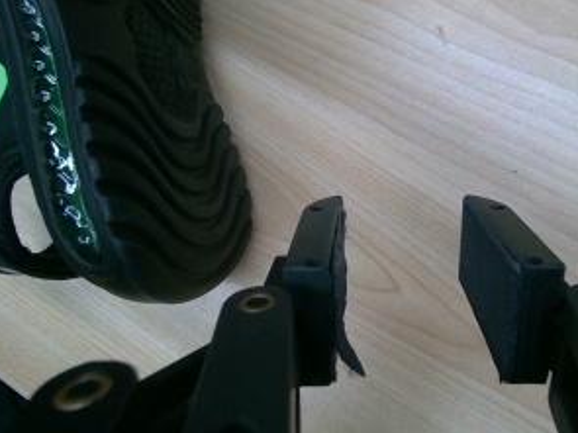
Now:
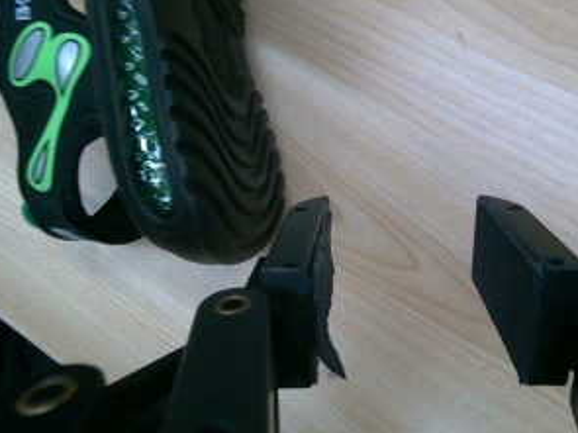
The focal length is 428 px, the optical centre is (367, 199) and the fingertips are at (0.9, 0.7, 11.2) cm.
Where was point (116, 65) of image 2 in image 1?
[31, 95]
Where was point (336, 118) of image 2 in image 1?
[305, 128]
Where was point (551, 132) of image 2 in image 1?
[543, 134]
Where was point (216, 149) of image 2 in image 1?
[152, 182]
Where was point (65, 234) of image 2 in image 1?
[11, 271]
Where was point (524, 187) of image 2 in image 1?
[514, 197]
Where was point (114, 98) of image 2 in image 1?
[32, 132]
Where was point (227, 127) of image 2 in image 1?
[169, 153]
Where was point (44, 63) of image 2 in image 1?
out of view
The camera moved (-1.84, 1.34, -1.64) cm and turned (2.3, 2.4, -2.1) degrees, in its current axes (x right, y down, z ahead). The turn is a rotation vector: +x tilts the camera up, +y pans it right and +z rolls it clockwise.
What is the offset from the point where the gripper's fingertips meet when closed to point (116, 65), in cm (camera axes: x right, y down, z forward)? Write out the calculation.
Same point in image 1: (31, 95)
Lens distortion: small
Without the rotation = (31, 95) rotated by (-2.3, -2.4, 2.1) degrees = (8, 97)
Parallax in x = 8 − 116 = -108 px
Pixels from centre = 8 − 367 = -359 px
Depth = (focal length × move right − pixels from centre × move ahead) / parallax = (428 × (-1.84) − (-359) × (-1.64)) / (-108) = (-787.52 − 588.76) / (-108) = -1376.28 / (-108) = 12.7 cm
Right of the camera = (x − centre x) × depth / focal length = (116 − 367) × 12.7 / 428 = -7.4 cm
Down from the camera = (y − centre y) × depth / focal length = (65 − 199) × 12.7 / 428 = -4.0 cm
Offset = (right, down, depth) − fingertips = (-7.4, -4.0, 12.7) − (0.9, 0.7, 11.2) = (-8.3, -4.7, 1.5) cm
Between the fingers? no
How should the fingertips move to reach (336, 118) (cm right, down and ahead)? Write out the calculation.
Same point in image 1: (305, 128)
Lens distortion: small
Without the rotation = (305, 128) rotated by (-2.3, -2.4, 2.1) degrees = (289, 143)
Parallax in x = 289 − 336 = -47 px
Pixels from centre = 289 − 367 = -78 px
Depth = (focal length × move right − pixels from centre × move ahead) / parallax = (428 × (-1.84) − (-78) × (-1.64)) / (-47) = (-787.52 − 127.92) / (-47) = -915.44 / (-47) = 19.5 cm
Right of the camera = (x − centre x) × depth / focal length = (336 − 367) × 19.5 / 428 = -1.4 cm
Down from the camera = (y − centre y) × depth / focal length = (118 − 199) × 19.5 / 428 = -3.7 cm
Offset = (right, down, depth) − fingertips = (-1.4, -3.7, 19.5) − (0.9, 0.7, 11.2) = (-2.3, -4.4, 8.3) cm
Between the fingers? no
